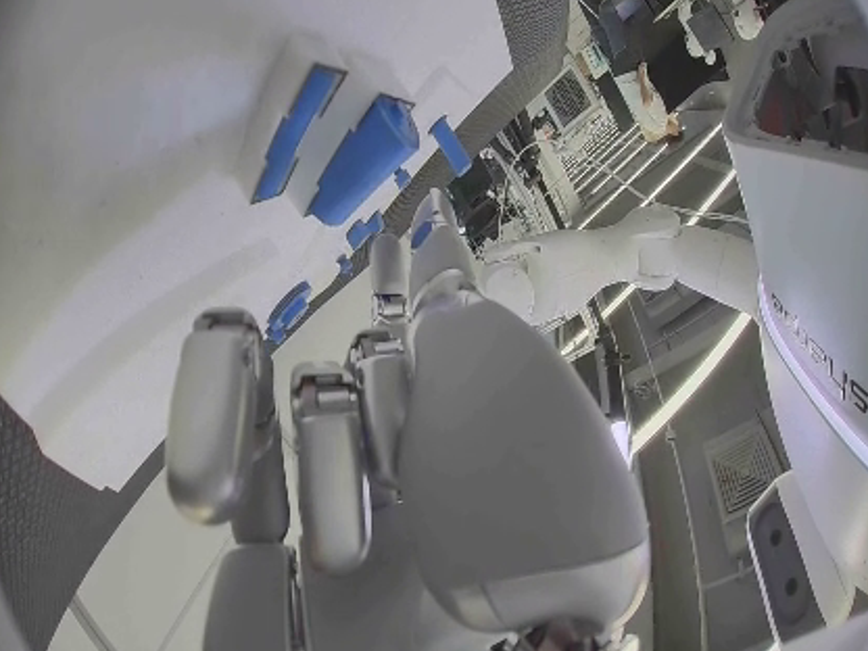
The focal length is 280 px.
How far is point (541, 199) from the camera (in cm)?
79.2
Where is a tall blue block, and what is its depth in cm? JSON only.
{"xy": [359, 157], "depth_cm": 11.5}
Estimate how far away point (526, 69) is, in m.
0.306
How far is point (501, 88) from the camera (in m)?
0.308
